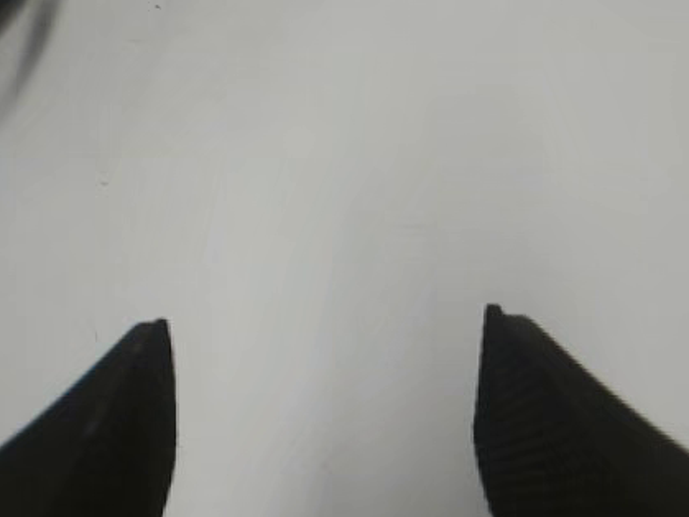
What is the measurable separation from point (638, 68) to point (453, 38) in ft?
0.328

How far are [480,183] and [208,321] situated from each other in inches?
5.76

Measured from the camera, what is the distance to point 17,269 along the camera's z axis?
369 millimetres

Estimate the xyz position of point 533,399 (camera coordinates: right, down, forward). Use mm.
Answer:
(22, 16, 97)

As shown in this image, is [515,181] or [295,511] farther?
[515,181]

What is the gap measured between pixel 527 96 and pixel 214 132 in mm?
164

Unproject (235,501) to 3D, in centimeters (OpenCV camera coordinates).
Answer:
(-4.2, 9.2, 31.6)

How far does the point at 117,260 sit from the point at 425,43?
0.671 feet

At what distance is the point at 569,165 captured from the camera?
39.7 cm

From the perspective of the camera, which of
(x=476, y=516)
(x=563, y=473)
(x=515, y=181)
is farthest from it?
(x=515, y=181)

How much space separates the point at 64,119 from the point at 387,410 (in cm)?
22.6

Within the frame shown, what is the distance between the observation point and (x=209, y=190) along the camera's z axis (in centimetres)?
39.2

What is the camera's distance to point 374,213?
1.258 feet

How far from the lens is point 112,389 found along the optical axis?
0.096m

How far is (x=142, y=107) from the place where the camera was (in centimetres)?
41.9

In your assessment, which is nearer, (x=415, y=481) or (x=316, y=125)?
(x=415, y=481)

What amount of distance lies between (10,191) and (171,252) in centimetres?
8.9

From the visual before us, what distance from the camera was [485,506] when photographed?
12.40 inches

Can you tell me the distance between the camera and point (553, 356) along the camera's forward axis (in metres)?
0.105

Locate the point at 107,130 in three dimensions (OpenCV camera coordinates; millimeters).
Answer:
(-122, -66, 411)

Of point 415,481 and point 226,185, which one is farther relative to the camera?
point 226,185

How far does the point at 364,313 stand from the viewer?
35.6cm

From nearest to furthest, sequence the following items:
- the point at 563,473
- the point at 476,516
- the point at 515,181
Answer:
the point at 563,473, the point at 476,516, the point at 515,181
